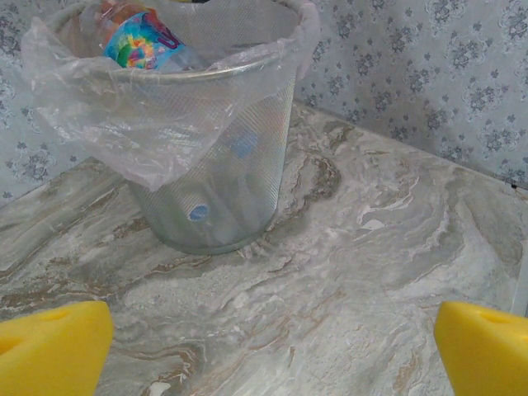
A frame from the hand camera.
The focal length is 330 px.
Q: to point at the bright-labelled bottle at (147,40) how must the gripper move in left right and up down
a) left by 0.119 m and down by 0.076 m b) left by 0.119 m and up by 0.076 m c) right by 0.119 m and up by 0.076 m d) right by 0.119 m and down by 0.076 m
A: b)
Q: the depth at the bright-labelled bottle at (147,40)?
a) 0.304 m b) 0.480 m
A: a)
